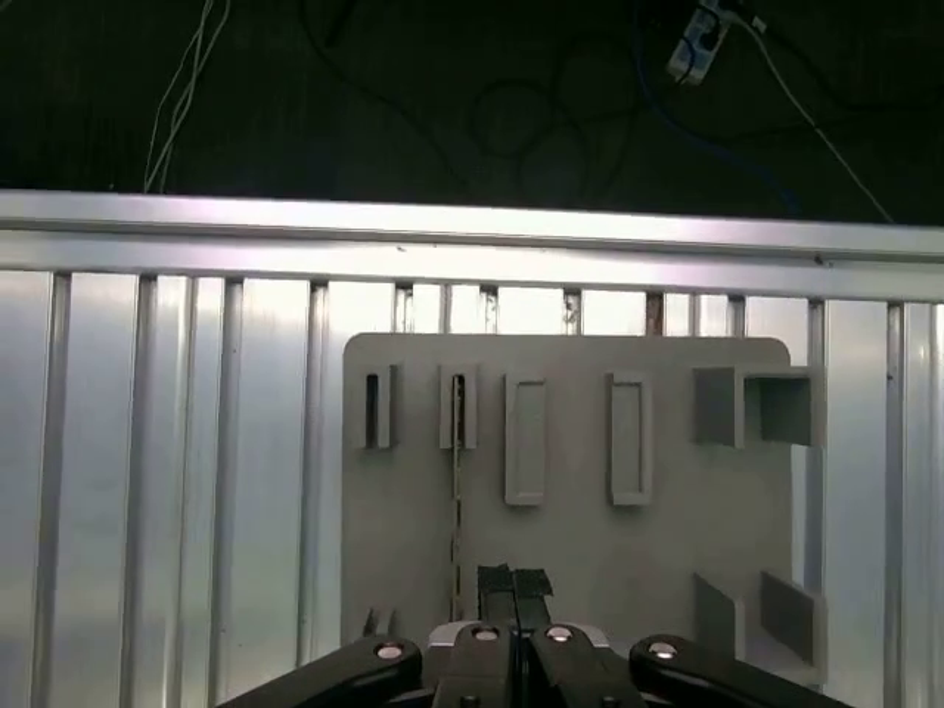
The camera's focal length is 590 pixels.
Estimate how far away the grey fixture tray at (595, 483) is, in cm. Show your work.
Physical span ≈ 20.7 cm
Edges: (342, 505), (789, 510)
Span in pixels = √((789 − 342)² + (510 − 505)²) = 447 px
Depth = focal length × physical span ÷ span in pixels = 590 × 20.7 ÷ 447 = 27.3 cm
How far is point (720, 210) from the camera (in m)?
1.130
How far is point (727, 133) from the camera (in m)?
1.133
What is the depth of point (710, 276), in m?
0.281
